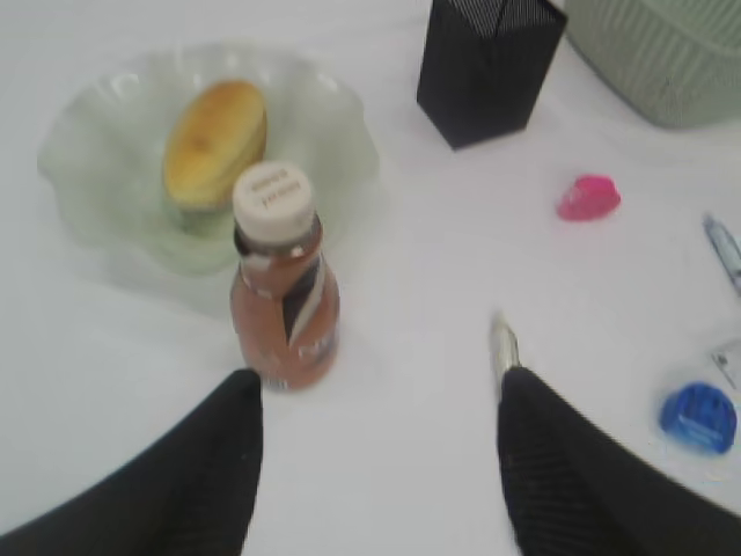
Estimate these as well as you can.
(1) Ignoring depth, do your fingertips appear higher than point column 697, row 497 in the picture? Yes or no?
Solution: Yes.
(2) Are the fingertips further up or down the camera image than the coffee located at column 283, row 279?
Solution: Down.
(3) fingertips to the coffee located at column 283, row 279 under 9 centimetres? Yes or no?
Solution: No.
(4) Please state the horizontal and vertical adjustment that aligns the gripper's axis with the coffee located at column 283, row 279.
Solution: 4.2 centimetres left, 2.5 centimetres down.
